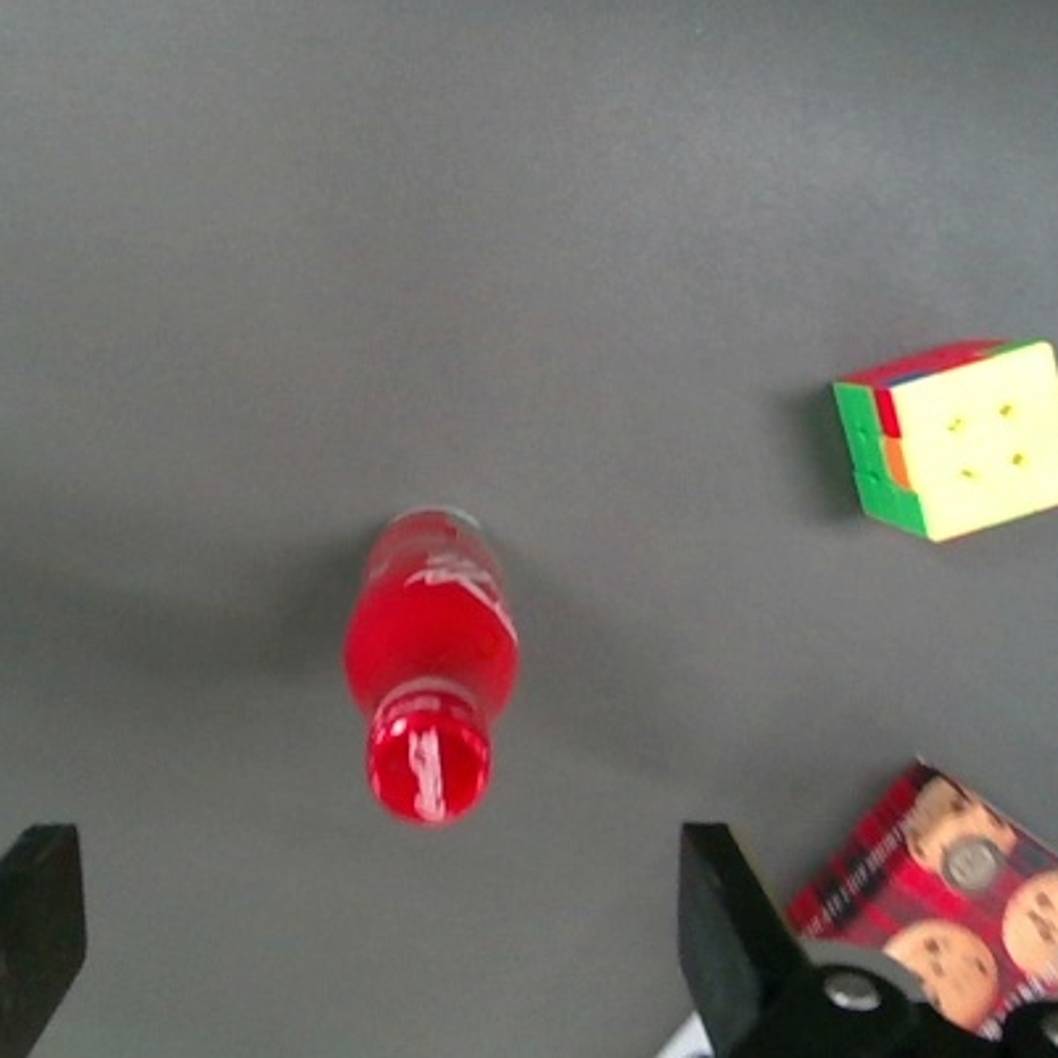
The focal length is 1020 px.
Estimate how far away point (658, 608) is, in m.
0.413
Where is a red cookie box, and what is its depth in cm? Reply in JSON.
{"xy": [940, 882], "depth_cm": 39.3}
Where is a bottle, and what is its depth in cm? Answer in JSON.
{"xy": [431, 637], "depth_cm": 27.2}
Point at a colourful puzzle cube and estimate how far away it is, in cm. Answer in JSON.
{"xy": [959, 434], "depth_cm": 34.8}
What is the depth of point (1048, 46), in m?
0.380
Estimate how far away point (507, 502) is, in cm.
40.6
